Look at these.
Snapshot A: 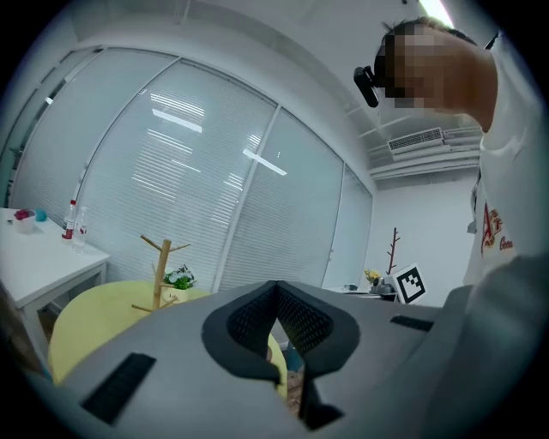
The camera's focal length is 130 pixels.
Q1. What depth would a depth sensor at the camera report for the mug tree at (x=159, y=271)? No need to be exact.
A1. 26 cm

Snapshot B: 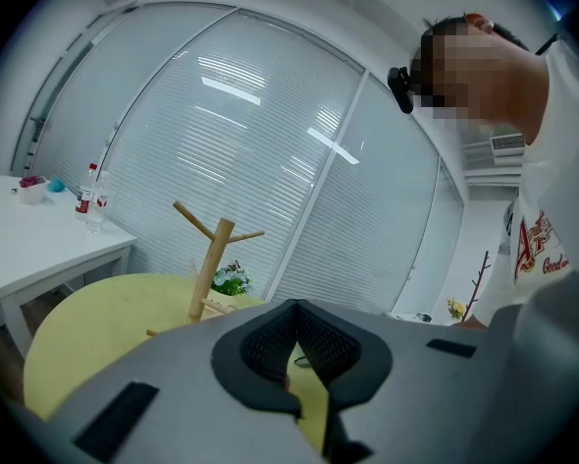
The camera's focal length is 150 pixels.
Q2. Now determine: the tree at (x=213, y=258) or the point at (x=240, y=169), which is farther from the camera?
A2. the point at (x=240, y=169)

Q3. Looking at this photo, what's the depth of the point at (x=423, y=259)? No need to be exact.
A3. 105 cm

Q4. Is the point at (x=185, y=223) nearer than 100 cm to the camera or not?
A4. yep

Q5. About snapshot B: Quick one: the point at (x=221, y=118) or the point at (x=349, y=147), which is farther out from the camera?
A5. the point at (x=349, y=147)

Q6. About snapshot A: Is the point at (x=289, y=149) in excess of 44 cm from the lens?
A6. yep

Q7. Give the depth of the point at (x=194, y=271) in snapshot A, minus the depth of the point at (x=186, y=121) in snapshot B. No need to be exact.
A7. 19 cm

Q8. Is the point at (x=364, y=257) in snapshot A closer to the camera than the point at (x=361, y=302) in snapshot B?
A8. nope

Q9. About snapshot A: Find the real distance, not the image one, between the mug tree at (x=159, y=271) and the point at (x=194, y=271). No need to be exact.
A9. 53 cm

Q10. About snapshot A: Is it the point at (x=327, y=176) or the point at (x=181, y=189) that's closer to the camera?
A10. the point at (x=181, y=189)

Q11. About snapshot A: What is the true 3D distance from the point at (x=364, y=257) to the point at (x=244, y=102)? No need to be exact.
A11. 254 cm

